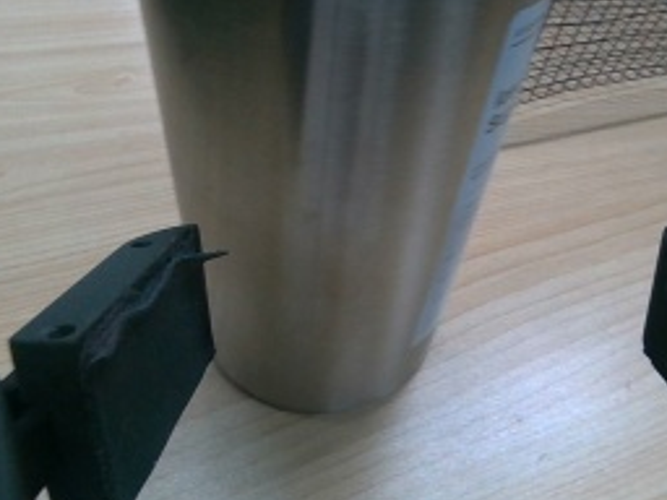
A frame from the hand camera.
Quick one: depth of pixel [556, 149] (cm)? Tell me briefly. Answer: About 29.7 centimeters from the camera.
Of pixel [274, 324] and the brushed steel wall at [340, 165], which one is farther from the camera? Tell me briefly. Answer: I'd go with pixel [274, 324].
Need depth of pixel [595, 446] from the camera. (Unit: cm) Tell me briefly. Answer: I'd say 18.5 centimeters.
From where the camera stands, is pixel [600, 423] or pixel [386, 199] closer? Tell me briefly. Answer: Pixel [386, 199], I think.
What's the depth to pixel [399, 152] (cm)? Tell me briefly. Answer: Estimated at 11.4 centimeters.
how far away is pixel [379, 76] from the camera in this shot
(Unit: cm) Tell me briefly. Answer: Roughly 10.1 centimeters from the viewpoint.
